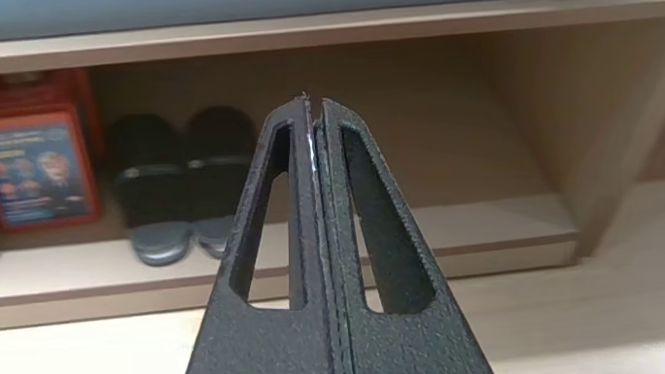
How far away from the viewer does the surface at 430,115 sit?
Answer: 1049 mm
Give me the range from the camera to the surface at 32,127.
Answer: 719 mm
Can you measure the surface at 32,127 to the surface at 407,47?
Answer: 696 mm
